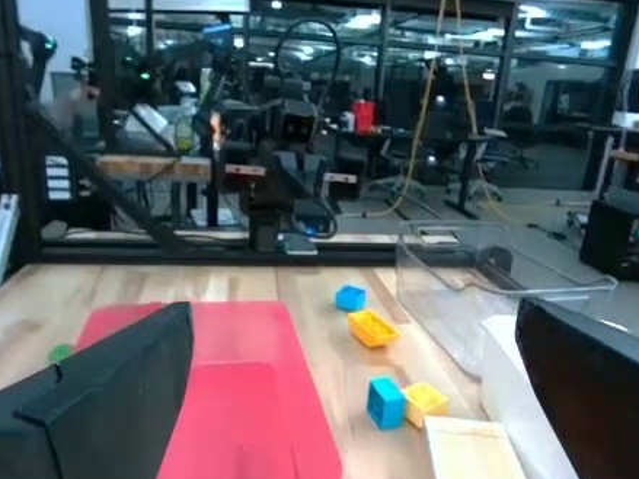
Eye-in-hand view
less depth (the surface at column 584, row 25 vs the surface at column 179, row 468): The surface at column 179, row 468
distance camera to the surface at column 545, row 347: 0.3 ft
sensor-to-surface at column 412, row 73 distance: 15.2 ft
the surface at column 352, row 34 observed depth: 15.0 ft
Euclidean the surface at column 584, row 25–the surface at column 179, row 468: 18.8 ft
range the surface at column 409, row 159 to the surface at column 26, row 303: 14.3 ft
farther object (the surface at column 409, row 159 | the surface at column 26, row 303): The surface at column 409, row 159
